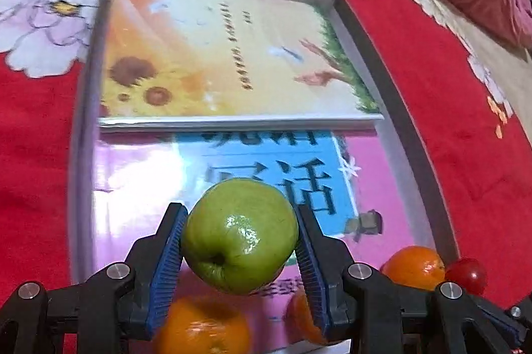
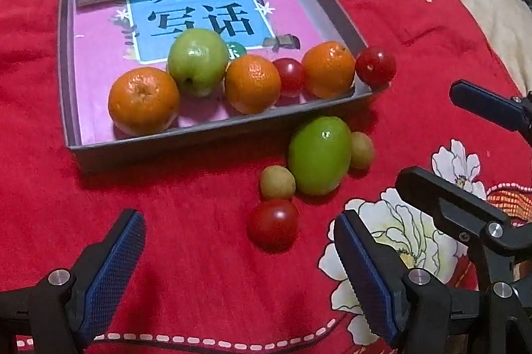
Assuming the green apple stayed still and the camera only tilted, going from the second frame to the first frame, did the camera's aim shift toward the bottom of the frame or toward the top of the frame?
Toward the top of the frame
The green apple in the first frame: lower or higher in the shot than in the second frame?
Lower
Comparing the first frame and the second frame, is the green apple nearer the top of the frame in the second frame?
Yes
